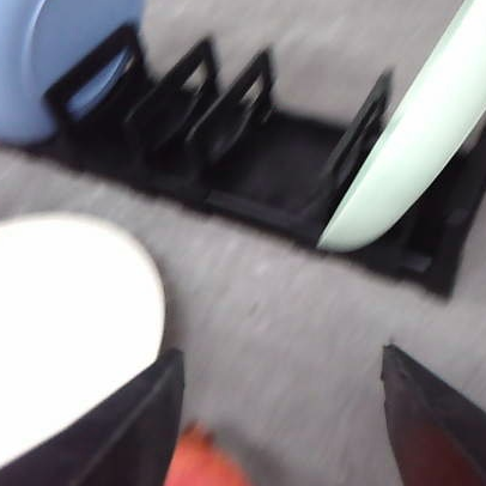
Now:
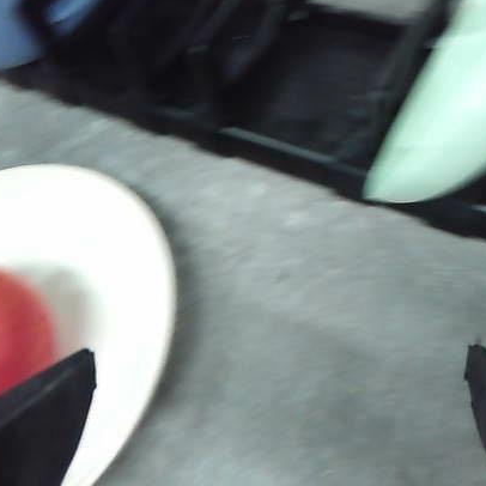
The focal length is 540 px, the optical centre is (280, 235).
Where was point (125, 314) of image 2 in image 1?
[120, 340]
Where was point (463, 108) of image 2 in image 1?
[379, 177]
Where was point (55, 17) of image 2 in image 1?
[73, 106]
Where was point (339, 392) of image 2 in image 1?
[294, 400]
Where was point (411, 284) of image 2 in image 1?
[352, 318]
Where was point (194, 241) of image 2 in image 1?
[181, 282]
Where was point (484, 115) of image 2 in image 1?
[392, 182]
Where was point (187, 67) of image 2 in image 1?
[179, 149]
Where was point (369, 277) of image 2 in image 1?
[320, 313]
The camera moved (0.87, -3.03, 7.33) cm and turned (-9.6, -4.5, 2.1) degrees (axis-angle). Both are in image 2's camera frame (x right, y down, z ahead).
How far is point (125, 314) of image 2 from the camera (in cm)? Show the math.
Same point in image 1: (120, 340)
Lens distortion: small
With the camera's turn undone = (120, 340) rotated by (9.6, 4.5, -2.1) degrees = (170, 252)
Disparity in y = 252 - 314 = -62 px
Pixels from centre = 252 - 235 = 17 px
Depth = (focal length * move down - pixels from centre * move ahead) / disparity = (540 * (-3.03) - 17 * 7.33) / (-62) = (-1636.2 - 124.61) / (-62) = -1760.81 / (-62) = 28.4 cm
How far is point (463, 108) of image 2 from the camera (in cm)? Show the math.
Same point in image 1: (379, 177)
Lens distortion: small
With the camera's turn undone = (379, 177) rotated by (9.6, 4.5, -2.1) degrees = (424, 76)
Disparity in x = 424 - 463 = -39 px
Pixels from centre = 424 - 280 = 144 px
Depth = (focal length * move right - pixels from centre * move ahead) / disparity = (540 * 0.87 - 144 * 7.33) / (-39) = (469.8 - 1055.52) / (-39) = -585.72 / (-39) = 15.0 cm
